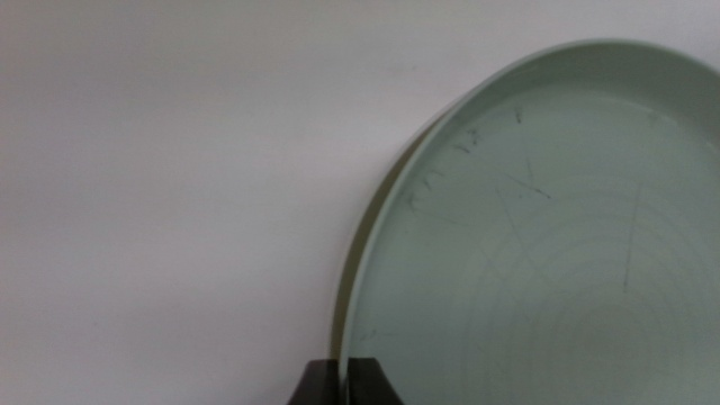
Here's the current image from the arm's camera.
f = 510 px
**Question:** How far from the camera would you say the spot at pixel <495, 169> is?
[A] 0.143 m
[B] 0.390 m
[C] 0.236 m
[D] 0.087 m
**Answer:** [A]

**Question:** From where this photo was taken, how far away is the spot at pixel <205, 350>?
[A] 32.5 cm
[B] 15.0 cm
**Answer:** [B]

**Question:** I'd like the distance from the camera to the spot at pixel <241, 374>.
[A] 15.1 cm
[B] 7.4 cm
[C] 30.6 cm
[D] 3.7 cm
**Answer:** [A]

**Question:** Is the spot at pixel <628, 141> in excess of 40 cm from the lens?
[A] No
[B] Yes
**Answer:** [A]

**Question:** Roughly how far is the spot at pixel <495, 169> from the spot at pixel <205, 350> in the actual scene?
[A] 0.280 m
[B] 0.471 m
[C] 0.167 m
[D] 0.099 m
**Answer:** [D]

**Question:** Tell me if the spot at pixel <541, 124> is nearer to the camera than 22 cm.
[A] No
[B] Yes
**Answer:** [B]

